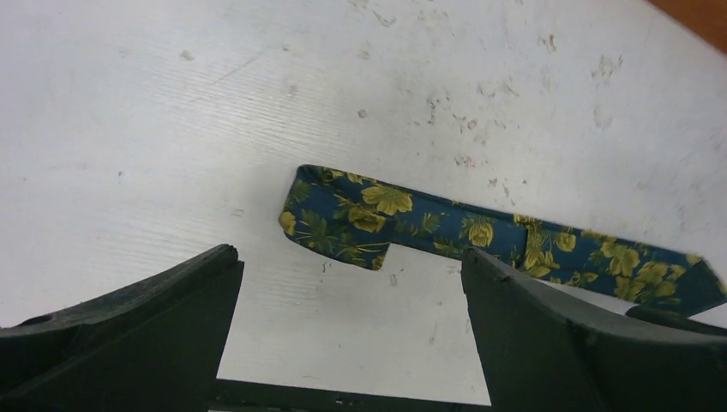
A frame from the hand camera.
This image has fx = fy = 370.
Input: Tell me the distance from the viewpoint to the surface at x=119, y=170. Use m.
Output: Somewhere near 0.268 meters.
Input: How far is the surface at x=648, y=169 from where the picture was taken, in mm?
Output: 379 millimeters, roughly.
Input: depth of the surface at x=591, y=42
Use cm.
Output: 34.6 centimeters or so.
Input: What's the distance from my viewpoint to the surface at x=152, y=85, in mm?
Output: Somewhere near 266 millimeters.
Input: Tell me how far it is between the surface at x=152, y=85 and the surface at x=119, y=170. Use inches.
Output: About 2.6 inches apart.
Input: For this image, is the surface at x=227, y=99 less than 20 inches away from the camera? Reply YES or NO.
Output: YES
